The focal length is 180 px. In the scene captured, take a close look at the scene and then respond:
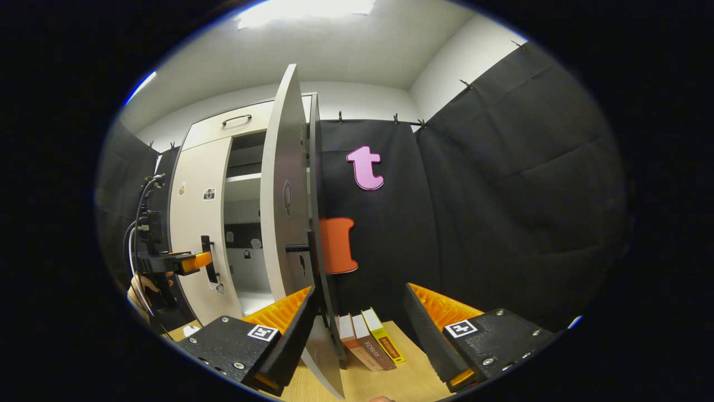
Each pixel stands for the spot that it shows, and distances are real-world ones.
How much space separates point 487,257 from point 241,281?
1.114 meters

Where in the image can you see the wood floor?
[413, 380]

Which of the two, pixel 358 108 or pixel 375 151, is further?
pixel 358 108

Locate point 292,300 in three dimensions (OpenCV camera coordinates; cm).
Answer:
(-5.1, 8.3, 11.4)

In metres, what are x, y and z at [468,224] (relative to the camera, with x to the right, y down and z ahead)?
(0.532, 0.102, 0.737)

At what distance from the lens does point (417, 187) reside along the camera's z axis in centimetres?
97.2

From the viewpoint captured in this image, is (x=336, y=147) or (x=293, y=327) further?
(x=336, y=147)

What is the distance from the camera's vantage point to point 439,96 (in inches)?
48.97

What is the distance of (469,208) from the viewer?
736mm

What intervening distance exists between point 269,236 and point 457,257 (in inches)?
36.13

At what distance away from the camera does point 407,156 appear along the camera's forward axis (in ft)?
3.305

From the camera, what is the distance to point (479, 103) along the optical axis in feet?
1.760

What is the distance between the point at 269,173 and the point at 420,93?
6.709 feet

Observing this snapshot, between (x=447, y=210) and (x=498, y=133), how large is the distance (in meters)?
0.536

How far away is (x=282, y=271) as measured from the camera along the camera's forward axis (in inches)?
6.36

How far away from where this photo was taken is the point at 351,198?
2.956ft

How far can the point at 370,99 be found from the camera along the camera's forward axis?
1541 mm

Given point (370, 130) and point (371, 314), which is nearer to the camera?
point (371, 314)
